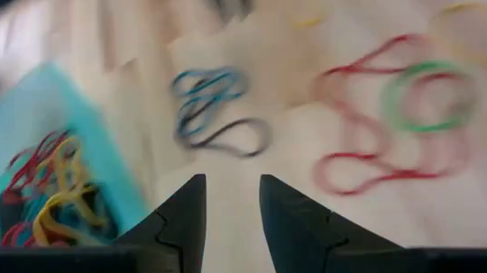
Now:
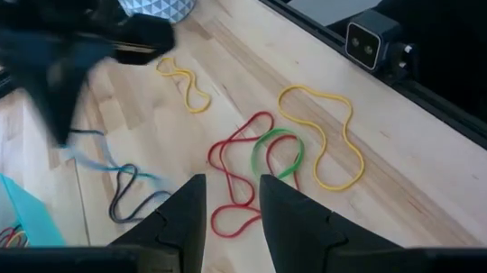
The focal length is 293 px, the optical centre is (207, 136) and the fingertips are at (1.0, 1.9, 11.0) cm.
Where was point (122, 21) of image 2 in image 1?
out of view
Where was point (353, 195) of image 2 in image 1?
out of view
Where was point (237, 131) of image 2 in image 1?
[365, 56]
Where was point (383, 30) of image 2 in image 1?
out of view
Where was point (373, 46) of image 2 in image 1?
out of view
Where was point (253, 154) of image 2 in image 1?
[389, 92]
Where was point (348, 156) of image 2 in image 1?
out of view
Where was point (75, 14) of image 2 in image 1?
out of view
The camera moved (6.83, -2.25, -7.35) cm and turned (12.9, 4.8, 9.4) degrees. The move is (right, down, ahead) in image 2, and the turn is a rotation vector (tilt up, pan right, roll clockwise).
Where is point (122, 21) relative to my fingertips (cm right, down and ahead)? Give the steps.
Same point in image 1: out of view, so can't triangulate
Depth: about 22.7 cm
Right of the camera = (x - centre x) * depth / focal length = (122 - 207) * 22.7 / 293 = -6.6 cm
Down from the camera = (y - centre y) * depth / focal length = (21 - 136) * 22.7 / 293 = -8.9 cm
Offset = (right, down, depth) - fingertips = (-6.6, -8.9, 22.7) - (1.0, 1.9, 11.0) = (-7.6, -10.8, 11.7) cm
Between the fingers? no
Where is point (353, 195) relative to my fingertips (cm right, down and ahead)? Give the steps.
Same point in image 1: out of view, so can't triangulate
Depth: about 25.5 cm
Right of the camera = (x - centre x) * depth / focal length = (353 - 207) * 25.5 / 293 = 12.7 cm
Down from the camera = (y - centre y) * depth / focal length = (195 - 136) * 25.5 / 293 = 5.1 cm
Offset = (right, down, depth) - fingertips = (12.7, 5.1, 25.5) - (1.0, 1.9, 11.0) = (11.7, 3.2, 14.5) cm
Between the fingers? no
